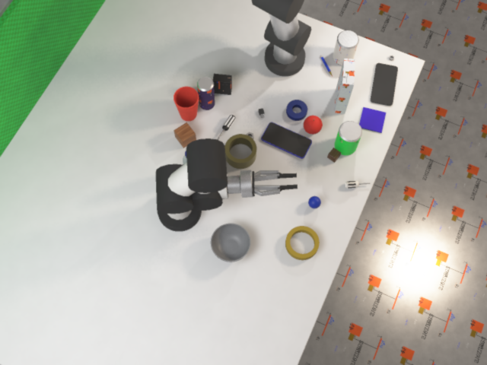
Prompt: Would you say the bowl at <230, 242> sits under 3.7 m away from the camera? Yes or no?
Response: yes

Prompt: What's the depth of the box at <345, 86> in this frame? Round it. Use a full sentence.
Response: The box at <345, 86> lies at roughly 2.0 m from the camera.

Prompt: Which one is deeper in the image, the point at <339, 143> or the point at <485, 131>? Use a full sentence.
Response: Comparing the point at <485, 131> with the point at <339, 143>, the object at greater depth is the point at <485, 131>.

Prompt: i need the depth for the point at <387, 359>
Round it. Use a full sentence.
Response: The z-distance from the camera to the point at <387, 359> is 2.7 m.

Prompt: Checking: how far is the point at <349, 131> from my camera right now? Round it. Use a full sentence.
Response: The point at <349, 131> lies at roughly 2.0 m from the camera.

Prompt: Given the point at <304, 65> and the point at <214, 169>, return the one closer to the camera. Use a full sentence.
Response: Of the point at <304, 65> and the point at <214, 169>, the lower depth value goes to the point at <214, 169>.

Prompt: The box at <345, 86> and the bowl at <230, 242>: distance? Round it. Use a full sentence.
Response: A string stretched from the box at <345, 86> to the bowl at <230, 242> would measure 0.6 m.

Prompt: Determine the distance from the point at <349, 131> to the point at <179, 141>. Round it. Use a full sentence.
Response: The point at <179, 141> lies at a distance from the point at <349, 131> of about 0.5 m.

